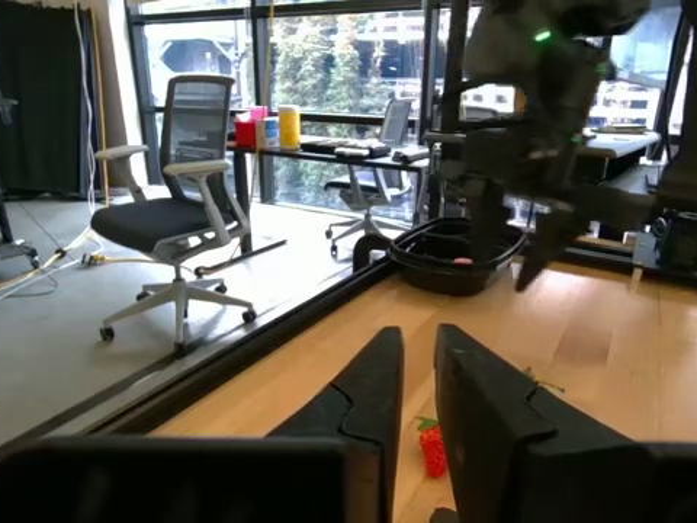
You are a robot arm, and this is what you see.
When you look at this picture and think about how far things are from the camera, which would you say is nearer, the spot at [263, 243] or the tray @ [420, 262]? the tray @ [420, 262]
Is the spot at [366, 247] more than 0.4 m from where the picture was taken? yes
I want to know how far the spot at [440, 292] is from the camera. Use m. roughly 0.57 m
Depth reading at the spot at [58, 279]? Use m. roughly 2.63 m
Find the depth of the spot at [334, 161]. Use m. roughly 2.02 m
